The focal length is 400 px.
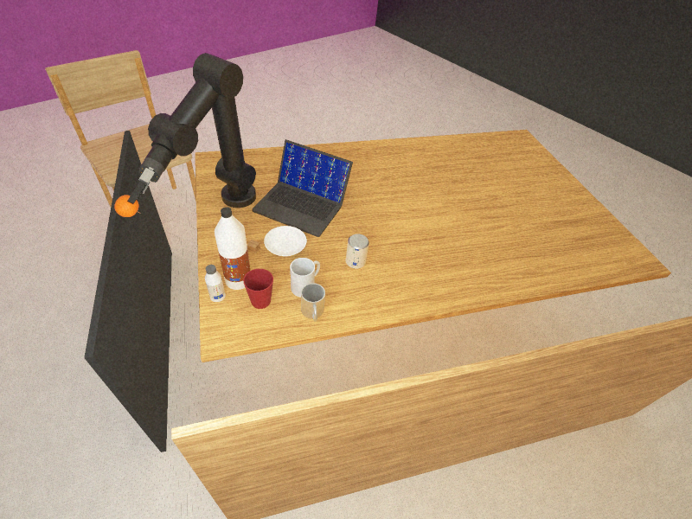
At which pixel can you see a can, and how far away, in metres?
[356, 251], 1.383 metres

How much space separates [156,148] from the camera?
1263mm

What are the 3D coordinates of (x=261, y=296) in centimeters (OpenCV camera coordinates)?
(-26.0, 11.3, 124.3)

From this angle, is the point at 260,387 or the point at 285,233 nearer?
the point at 285,233

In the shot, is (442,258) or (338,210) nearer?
(442,258)

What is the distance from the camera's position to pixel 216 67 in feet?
4.01

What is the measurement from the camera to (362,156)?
6.345 ft

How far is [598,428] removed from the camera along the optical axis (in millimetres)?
1795

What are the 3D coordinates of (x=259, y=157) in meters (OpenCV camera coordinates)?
(-0.396, -0.468, 1.859)

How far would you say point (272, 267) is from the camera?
4.679 ft

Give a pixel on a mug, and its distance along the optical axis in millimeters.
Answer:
(312, 295), 1324 millimeters

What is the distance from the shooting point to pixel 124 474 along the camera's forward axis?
4.991ft

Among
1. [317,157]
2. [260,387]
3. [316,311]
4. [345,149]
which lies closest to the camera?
[316,311]

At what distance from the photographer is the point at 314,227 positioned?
1.56m

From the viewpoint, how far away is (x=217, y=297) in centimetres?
129.2

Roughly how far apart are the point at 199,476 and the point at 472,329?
1.53 metres

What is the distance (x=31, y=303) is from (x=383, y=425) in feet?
6.26

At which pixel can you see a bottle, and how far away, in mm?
(214, 284), 1244 mm

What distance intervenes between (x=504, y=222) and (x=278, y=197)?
95.2cm

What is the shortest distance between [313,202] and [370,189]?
275 mm

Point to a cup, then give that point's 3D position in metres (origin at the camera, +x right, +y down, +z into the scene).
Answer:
(259, 283), at (-0.283, 0.077, 1.313)
